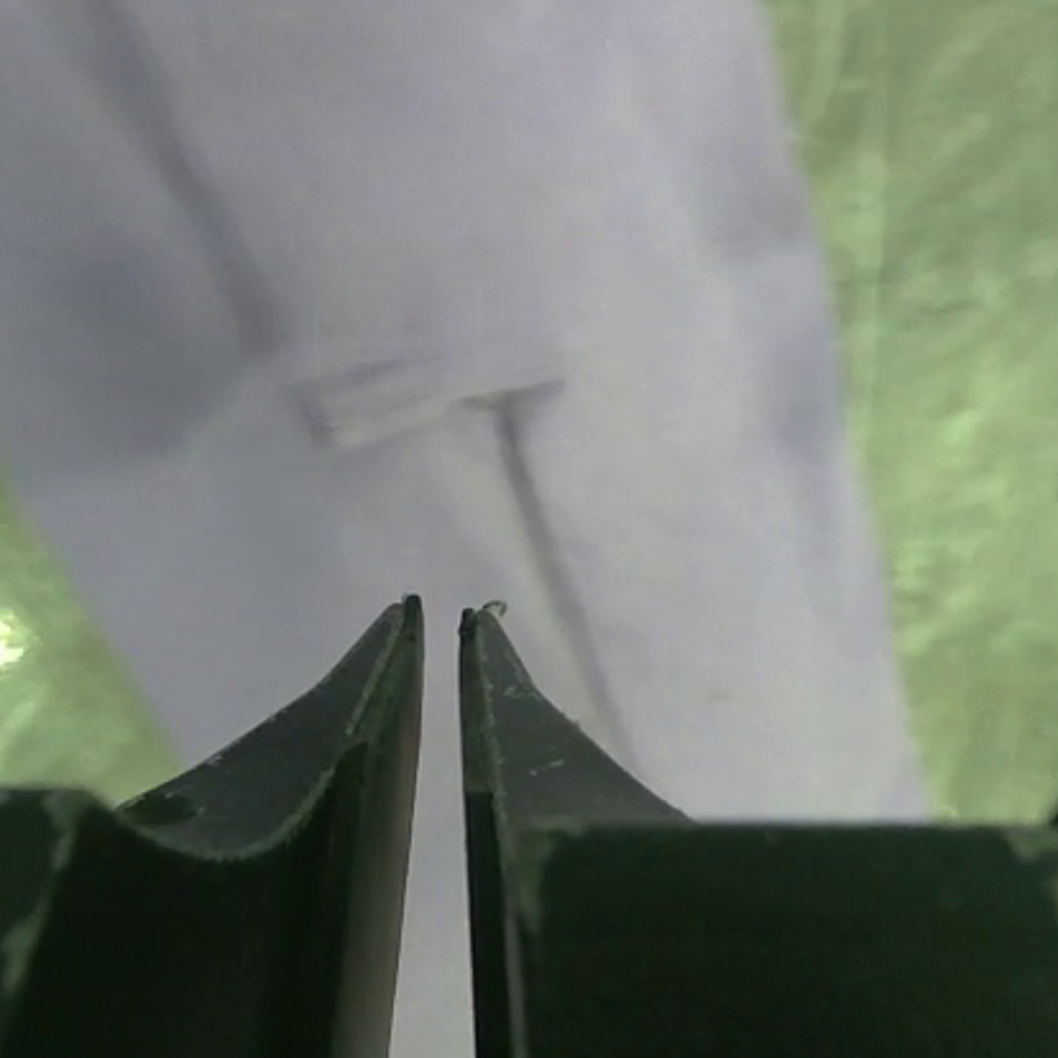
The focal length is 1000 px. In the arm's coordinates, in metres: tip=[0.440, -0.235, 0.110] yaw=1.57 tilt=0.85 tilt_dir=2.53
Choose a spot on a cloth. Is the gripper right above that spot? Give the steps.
Cloth: pixel (343, 246)
Spot straight below the gripper: (226, 508)
Gap right in the picture ≈ 0.029 m
Gap up in the picture ≈ 0.058 m
Picture right, in the arm's axes = (cos(yaw), sin(yaw)) = (cos(1.57), sin(1.57)) = (0.001, 1.000)
Picture up, in the arm's axes = (-sin(yaw), cos(yaw)) = (-1.000, 0.001)
Move = gap right * picture right + gap up * picture up = 0.029 * (0.001, 1.000) + 0.058 * (-1.000, 0.001) = (-0.058, 0.029) m
Goal = tip + move = (0.440, -0.235) + (-0.058, 0.029) = (0.382, -0.206) m
Distance to move = sqrt((-0.058)^2 + 0.029^2) = 0.065 m
Lined up (within 0.02 m)? 0.065 >= 0.02, so no
